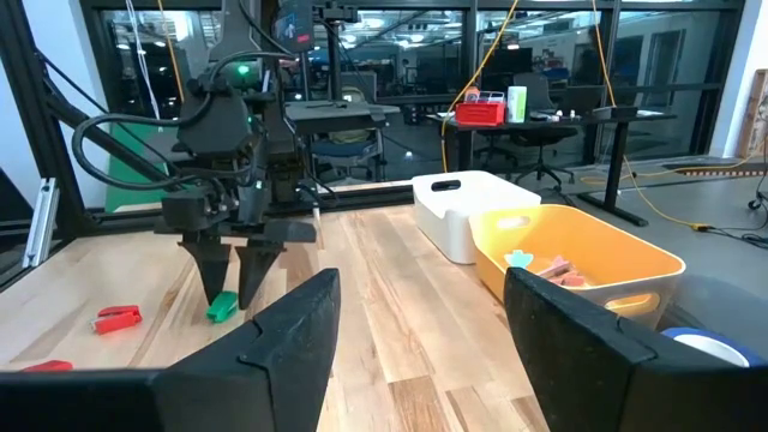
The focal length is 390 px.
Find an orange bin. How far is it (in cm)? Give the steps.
Position in the image: (630, 270)
Edges: (475, 243), (676, 278)
Size in the image = sqrt((676 - 475)**2 + (278 - 243)**2) = 204 px
True size ~ 22.0 cm
Depth = focal length * true size / size in the image = 390 * 22.0 / 204 = 42.1 cm
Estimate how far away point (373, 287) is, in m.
0.482
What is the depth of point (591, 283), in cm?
45.0
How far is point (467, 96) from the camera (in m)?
2.534
